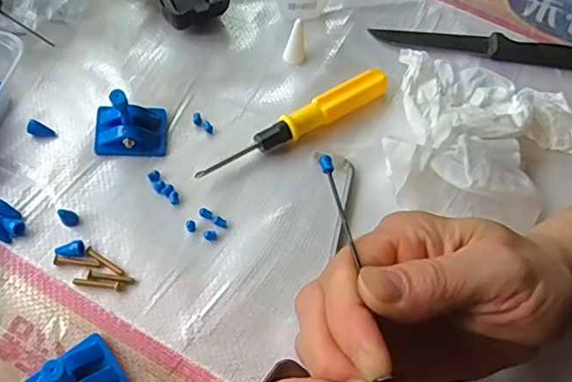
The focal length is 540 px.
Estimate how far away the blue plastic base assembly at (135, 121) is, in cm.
33.4
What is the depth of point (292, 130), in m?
0.337
